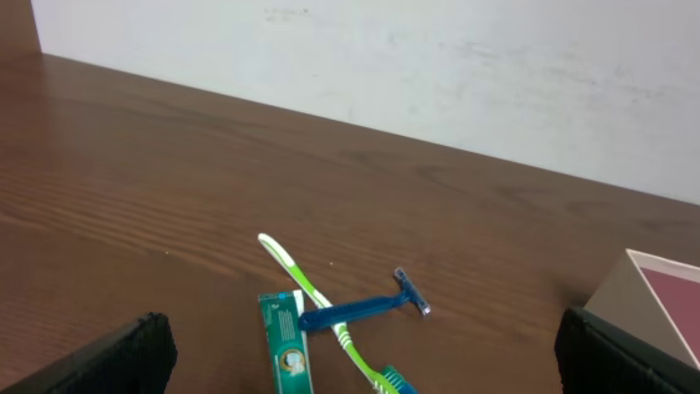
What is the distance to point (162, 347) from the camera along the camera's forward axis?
9.1 centimetres

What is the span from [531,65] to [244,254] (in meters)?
0.444

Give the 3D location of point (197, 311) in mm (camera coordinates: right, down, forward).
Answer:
(-109, 82, 292)

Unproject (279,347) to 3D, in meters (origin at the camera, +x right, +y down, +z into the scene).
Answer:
(-0.045, 0.096, 0.261)

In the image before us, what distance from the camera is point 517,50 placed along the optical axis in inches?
20.73

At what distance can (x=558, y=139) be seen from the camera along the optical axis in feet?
1.915

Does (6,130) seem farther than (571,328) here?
Yes

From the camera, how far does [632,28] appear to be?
1.611 feet

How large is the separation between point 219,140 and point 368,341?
32.5 cm

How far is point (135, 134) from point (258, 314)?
307 millimetres

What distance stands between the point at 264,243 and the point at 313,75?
321 mm

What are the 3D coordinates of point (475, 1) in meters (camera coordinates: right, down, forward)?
(0.159, -0.247, 0.503)

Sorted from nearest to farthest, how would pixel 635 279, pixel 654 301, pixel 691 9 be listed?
pixel 654 301 < pixel 635 279 < pixel 691 9

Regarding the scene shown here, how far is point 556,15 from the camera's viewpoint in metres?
0.497

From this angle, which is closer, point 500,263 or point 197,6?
point 500,263

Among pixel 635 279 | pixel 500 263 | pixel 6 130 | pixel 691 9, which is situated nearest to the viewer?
pixel 635 279

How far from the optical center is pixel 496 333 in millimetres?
324

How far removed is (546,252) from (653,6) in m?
0.334

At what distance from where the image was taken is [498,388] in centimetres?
28.3

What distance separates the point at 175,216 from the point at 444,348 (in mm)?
259

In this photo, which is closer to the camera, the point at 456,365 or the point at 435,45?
the point at 456,365

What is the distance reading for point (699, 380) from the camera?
6.2cm

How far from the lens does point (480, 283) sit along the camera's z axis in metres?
0.371
